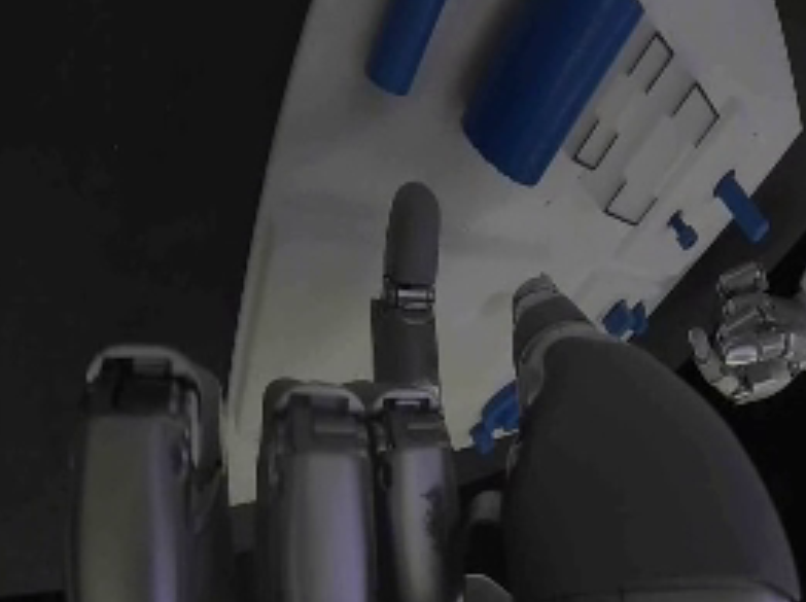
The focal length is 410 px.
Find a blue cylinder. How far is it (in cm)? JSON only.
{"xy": [575, 20], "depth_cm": 10.1}
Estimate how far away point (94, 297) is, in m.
0.11
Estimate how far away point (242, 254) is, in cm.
13.8
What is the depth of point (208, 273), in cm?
13.5
